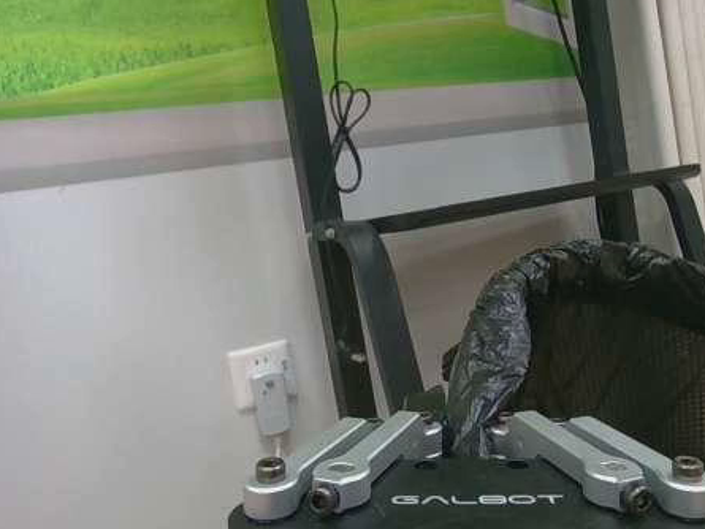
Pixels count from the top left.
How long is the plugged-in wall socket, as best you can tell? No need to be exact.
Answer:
roughly 13 centimeters
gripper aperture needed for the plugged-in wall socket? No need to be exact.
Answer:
roughly 9 centimeters
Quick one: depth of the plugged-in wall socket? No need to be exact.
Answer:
roughly 87 centimeters
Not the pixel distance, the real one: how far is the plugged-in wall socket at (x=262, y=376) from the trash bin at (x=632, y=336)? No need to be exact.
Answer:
roughly 67 centimeters
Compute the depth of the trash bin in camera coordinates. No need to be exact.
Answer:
roughly 29 centimeters
